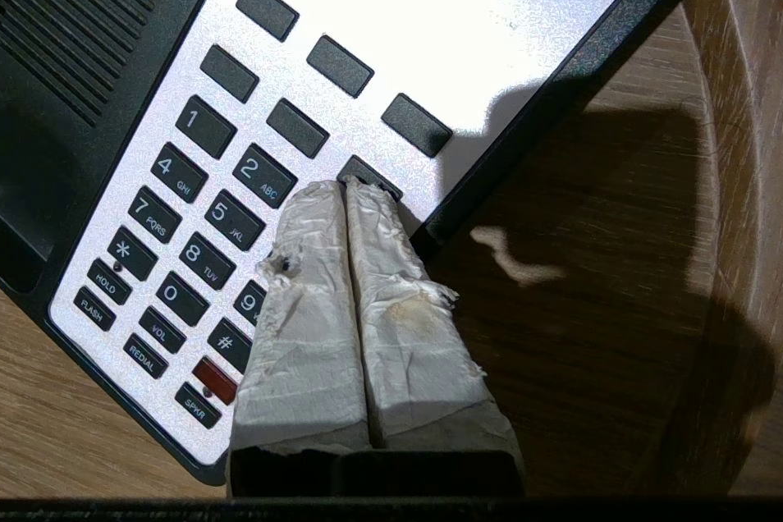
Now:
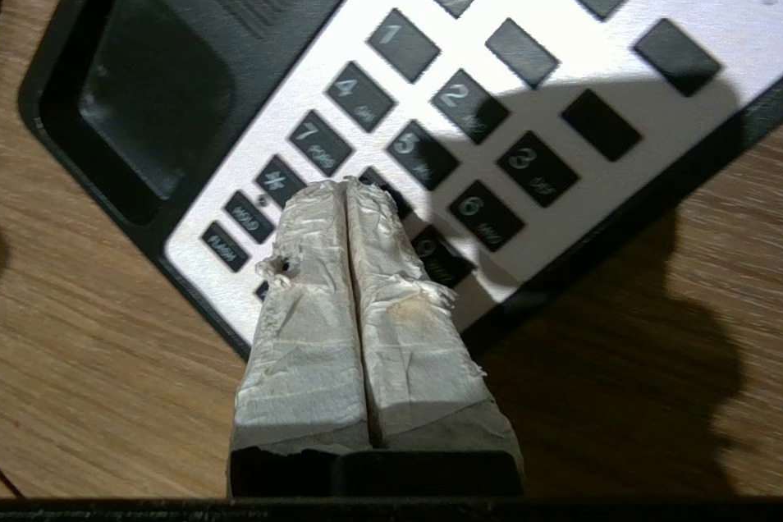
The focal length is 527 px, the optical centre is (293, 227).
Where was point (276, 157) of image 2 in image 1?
[121, 228]
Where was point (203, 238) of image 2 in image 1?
[76, 302]
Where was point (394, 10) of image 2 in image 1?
[194, 97]
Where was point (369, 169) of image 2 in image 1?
[196, 234]
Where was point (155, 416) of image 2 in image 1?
[76, 464]
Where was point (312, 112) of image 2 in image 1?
[143, 187]
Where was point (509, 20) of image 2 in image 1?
[282, 100]
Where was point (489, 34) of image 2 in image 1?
[269, 114]
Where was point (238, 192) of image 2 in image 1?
[97, 260]
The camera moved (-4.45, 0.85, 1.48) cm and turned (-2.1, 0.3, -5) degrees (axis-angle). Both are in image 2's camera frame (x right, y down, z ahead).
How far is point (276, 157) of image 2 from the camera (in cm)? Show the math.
In image 1: (121, 228)
Lens distortion: small
Without the rotation = (121, 228) rotated by (2.1, -0.3, 5) degrees = (119, 194)
Shift in x = 119 − 276 = -157 px
Pixels from centre = 119 − 293 = -174 px
Depth = (focal length × move right − pixels from centre × move ahead) / shift = (527 × (-4.45) − (-174) × 1.48) / (-157) = (-2345.15 − (-257.52)) / (-157) = -2087.63 / (-157) = 13.3 cm
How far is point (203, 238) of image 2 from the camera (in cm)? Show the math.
In image 1: (76, 302)
Lens distortion: small
Without the rotation = (76, 302) rotated by (2.1, -0.3, 5) degrees = (69, 263)
Shift in x = 69 − 203 = -134 px
Pixels from centre = 69 − 293 = -224 px
Depth = (focal length × move right − pixels from centre × move ahead) / shift = (527 × (-4.45) − (-224) × 1.48) / (-134) = (-2345.15 − (-331.52)) / (-134) = -2013.63 / (-134) = 15.0 cm
